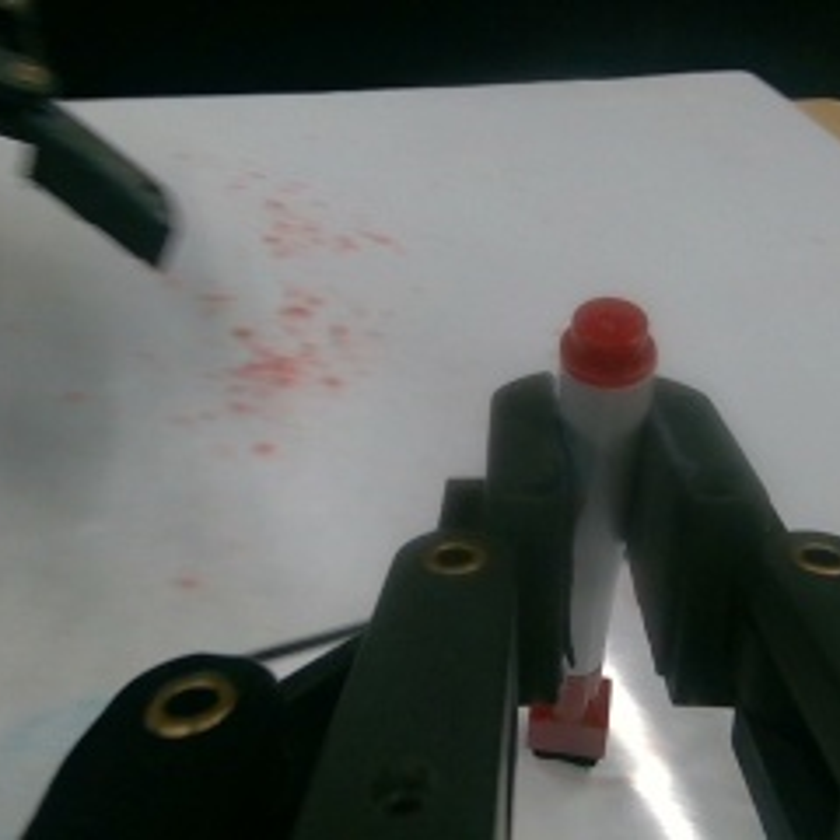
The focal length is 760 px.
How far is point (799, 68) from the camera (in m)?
1.213
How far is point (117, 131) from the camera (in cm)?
31.7
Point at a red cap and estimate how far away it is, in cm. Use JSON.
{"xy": [607, 341], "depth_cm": 8.7}
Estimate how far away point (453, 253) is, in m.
0.294
